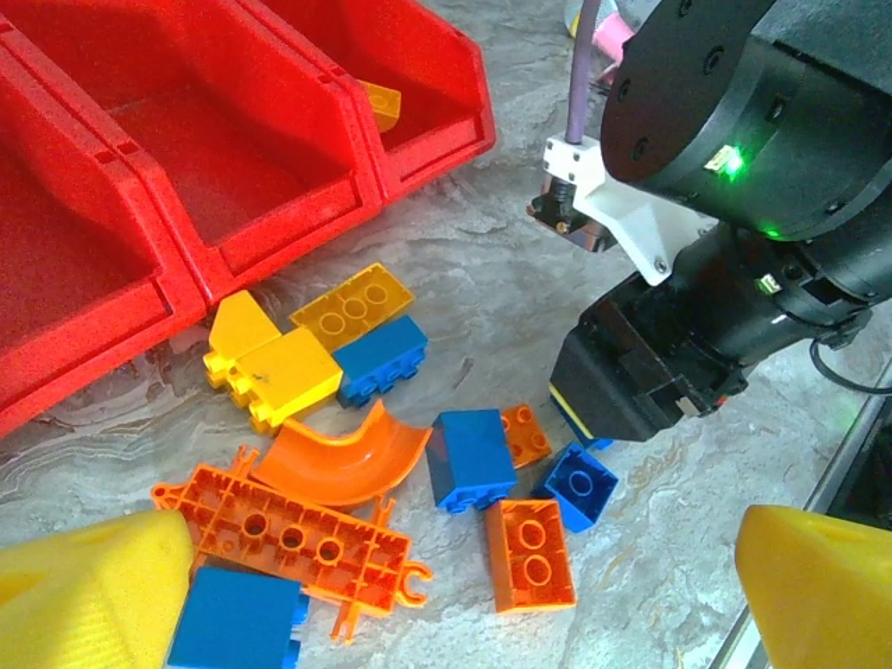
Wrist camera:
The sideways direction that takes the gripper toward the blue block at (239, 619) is left.
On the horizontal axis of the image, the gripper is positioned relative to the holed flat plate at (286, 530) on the right.
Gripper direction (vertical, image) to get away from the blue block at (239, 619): up.
